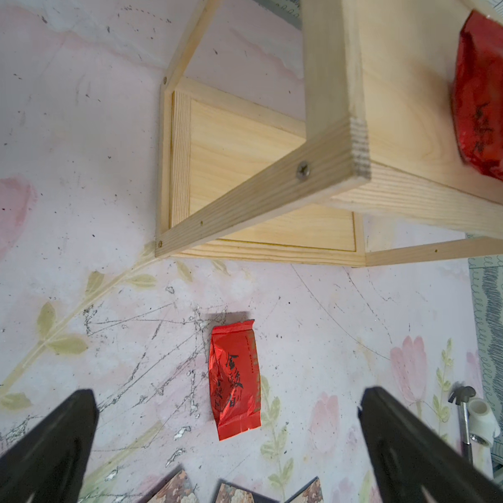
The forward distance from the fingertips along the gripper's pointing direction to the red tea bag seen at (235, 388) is 0.13 m.
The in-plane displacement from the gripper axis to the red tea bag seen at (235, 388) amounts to 0.01 m right and 0.16 m down.
